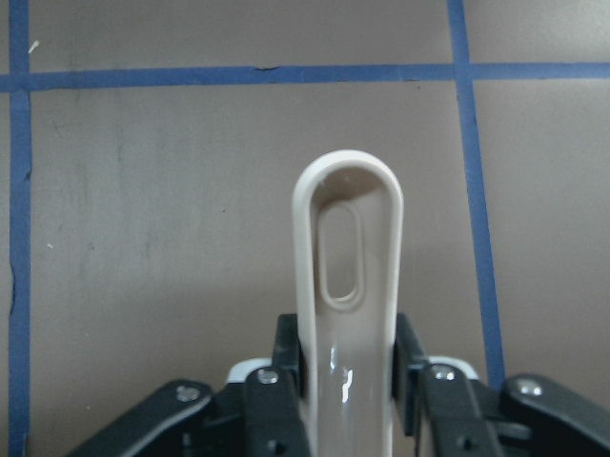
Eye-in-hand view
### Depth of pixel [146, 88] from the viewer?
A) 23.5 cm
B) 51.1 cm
A) 23.5 cm

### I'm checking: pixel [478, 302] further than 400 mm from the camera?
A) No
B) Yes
A) No

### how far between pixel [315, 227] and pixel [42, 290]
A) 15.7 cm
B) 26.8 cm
A) 15.7 cm

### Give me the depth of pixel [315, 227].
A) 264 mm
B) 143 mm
B) 143 mm

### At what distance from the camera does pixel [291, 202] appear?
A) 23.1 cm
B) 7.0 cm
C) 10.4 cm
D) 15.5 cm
A) 23.1 cm

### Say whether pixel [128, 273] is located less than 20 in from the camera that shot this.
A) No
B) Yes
B) Yes

